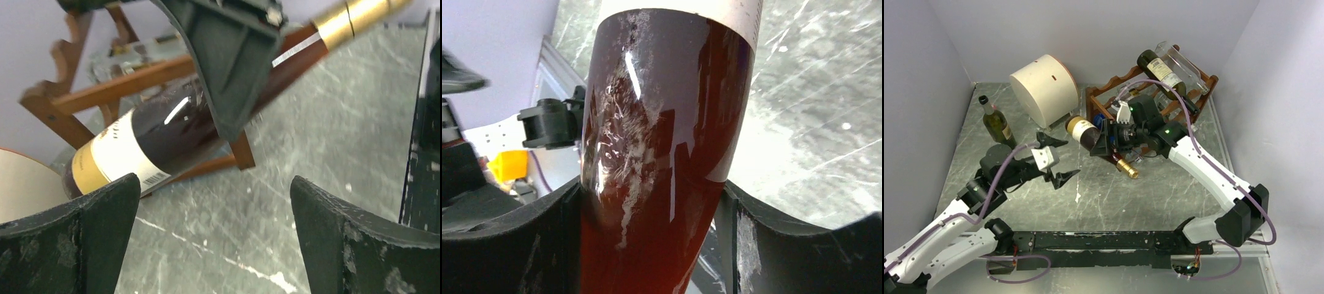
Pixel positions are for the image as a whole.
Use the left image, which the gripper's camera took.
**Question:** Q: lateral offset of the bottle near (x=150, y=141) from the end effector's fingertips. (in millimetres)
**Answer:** Left by 57 mm

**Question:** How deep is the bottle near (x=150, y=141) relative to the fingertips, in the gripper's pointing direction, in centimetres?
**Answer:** 6.3 cm

